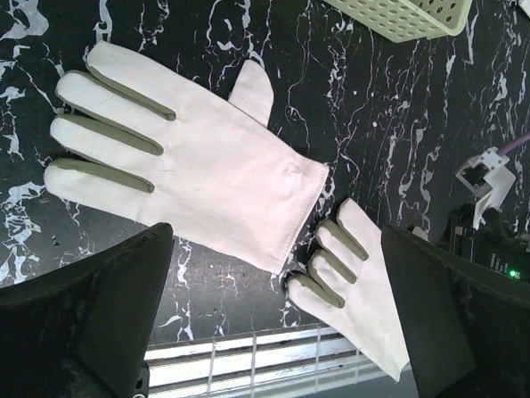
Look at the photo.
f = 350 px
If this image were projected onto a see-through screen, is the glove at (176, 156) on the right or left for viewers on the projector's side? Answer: left
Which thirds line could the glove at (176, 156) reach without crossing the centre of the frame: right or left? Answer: left
